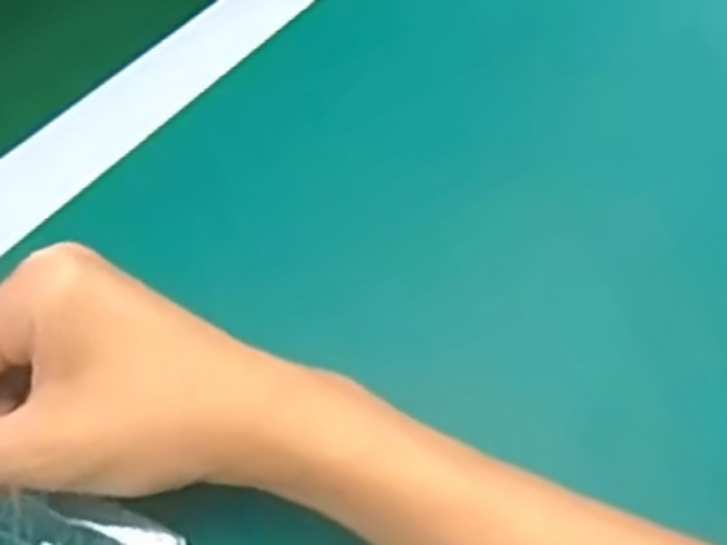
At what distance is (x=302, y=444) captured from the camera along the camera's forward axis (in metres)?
0.357

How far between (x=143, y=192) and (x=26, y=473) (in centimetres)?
20.4

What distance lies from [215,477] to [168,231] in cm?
19.3

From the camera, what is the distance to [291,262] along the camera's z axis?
543mm

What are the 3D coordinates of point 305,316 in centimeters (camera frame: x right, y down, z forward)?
(-2.7, 2.0, 54.2)

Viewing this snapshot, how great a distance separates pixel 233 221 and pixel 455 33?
161 mm

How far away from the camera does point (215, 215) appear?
537 mm

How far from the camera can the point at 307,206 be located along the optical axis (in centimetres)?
54.7

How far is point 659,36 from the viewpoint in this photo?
0.652 meters

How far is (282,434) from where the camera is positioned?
1.171ft

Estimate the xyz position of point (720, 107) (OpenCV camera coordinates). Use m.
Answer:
(0.190, -0.088, 0.624)

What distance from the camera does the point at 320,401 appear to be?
36.3 centimetres

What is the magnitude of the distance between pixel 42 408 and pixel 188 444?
4.5 centimetres

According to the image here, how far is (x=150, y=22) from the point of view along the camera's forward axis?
28.96 inches

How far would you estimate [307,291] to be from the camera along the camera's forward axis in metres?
0.543

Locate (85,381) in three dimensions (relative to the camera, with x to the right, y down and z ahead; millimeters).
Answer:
(-83, 33, 348)

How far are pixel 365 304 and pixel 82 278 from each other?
21.6 centimetres
